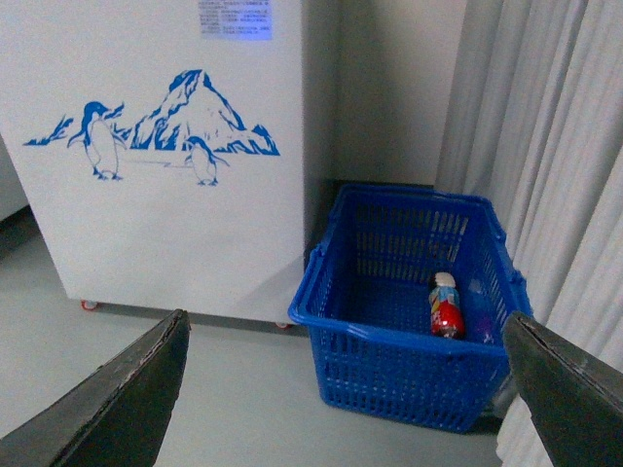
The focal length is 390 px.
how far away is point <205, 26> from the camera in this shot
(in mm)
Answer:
527
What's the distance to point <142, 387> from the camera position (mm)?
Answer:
78
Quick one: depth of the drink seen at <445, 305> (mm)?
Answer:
787
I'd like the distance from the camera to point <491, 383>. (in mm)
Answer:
546
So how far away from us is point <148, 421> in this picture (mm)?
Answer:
81
